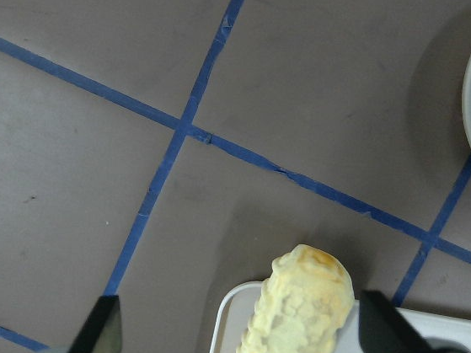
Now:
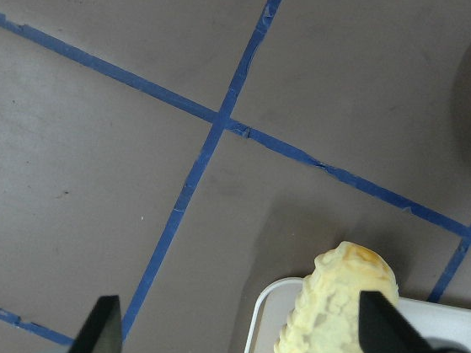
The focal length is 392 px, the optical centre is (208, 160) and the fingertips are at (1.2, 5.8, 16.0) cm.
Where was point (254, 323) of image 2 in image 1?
[218, 328]
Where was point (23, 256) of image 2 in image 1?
out of view
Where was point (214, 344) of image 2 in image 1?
[179, 349]
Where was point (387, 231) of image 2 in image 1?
[347, 235]
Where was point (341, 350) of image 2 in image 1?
out of view
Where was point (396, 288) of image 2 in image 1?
[351, 291]
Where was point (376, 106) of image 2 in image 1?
[334, 113]
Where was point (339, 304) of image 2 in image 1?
[294, 306]
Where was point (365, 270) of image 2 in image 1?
[319, 273]
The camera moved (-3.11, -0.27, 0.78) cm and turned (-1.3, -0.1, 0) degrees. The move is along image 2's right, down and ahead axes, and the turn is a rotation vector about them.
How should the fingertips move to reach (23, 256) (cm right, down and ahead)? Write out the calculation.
In image 1: out of view, so can't triangulate
Depth ≈ 34.0 cm
Right of the camera = (x - centre x) × depth / focal length = (23 - 208) × 34.0 / 392 = -16.0 cm
Down from the camera = (y - centre y) × depth / focal length = (256 - 160) × 34.0 / 392 = 8.3 cm
From the fingertips = (right, down, depth) - fingertips = (-16.0, 8.3, 34.0) - (1.2, 5.8, 16.0) = (-17.2, 2.5, 18.0) cm
Would closing now pinch that exact spot? no
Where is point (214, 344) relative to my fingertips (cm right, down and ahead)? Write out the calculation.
In image 1: (179, 349)
Lens distortion: small
Corrected for the turn = (179, 349) rotated by (1.3, 0.1, 0) degrees = (180, 338)
Parallax in x = 180 - 214 = -34 px
Pixels from centre = 180 - 208 = -28 px
Depth = (focal length × move right - pixels from centre × move ahead) / parallax = (392 × (-3.11) - (-28) × 0.78) / (-34) = (-1219.12 - (-21.84)) / (-34) = -1197.28 / (-34) = 35.2 cm
Right of the camera = (x - centre x) × depth / focal length = (214 - 208) × 35.2 / 392 = 0.5 cm
Down from the camera = (y - centre y) × depth / focal length = (344 - 160) × 35.2 / 392 = 16.5 cm
From the fingertips = (right, down, depth) - fingertips = (0.5, 16.5, 35.2) - (1.2, 5.8, 16.0) = (-0.7, 10.7, 19.2) cm
Would closing now pinch that exact spot? no
